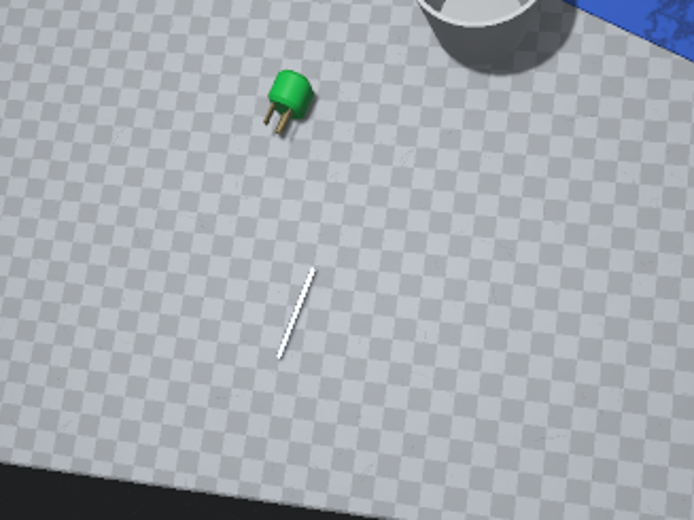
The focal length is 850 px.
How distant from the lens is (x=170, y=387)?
1.860ft

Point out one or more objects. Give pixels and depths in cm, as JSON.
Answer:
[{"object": "plug", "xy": [289, 98], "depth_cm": 56.4}]

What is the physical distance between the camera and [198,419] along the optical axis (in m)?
0.559

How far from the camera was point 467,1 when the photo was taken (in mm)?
590

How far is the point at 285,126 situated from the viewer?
573 mm
